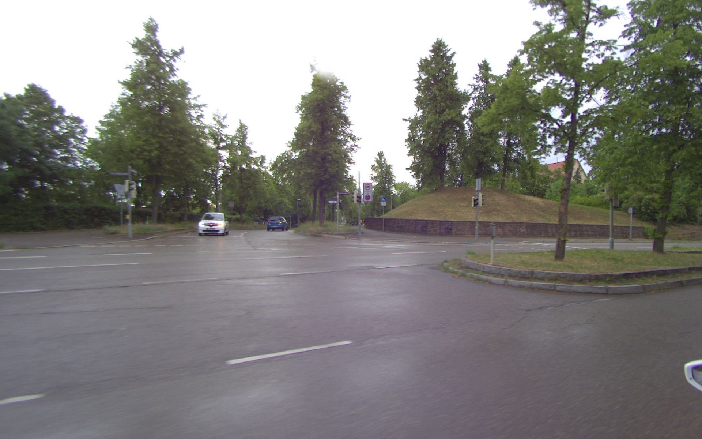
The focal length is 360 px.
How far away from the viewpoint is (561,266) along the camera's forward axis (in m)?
8.56

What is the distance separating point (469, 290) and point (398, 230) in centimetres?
2216

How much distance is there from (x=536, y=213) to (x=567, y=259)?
1029 inches

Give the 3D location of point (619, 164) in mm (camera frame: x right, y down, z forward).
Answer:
(9890, -2051, 13385)

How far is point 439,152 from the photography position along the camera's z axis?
1555 inches

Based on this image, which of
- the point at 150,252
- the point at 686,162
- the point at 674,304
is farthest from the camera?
the point at 686,162

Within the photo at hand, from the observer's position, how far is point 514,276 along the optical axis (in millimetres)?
8336

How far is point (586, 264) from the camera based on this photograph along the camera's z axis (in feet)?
30.1

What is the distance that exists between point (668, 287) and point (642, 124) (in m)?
7.97

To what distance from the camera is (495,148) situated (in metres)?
34.8

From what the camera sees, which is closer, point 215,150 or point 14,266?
point 14,266

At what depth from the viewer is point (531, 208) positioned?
35352 millimetres

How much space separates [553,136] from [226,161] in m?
34.8

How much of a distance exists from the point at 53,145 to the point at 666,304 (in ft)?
114

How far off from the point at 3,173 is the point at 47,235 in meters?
5.48

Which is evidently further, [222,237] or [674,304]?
[222,237]

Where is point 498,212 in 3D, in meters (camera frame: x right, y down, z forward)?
(12.86, -0.86, 31.92)

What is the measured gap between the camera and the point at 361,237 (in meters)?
23.5

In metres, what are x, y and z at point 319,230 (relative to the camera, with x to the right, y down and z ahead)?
(-2.54, 0.61, 26.83)

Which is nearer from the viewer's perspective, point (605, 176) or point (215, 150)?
point (605, 176)

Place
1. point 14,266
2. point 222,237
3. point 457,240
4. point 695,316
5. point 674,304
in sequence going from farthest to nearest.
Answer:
1. point 457,240
2. point 222,237
3. point 14,266
4. point 674,304
5. point 695,316

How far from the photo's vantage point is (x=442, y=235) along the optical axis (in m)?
27.6

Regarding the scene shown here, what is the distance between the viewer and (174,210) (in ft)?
130
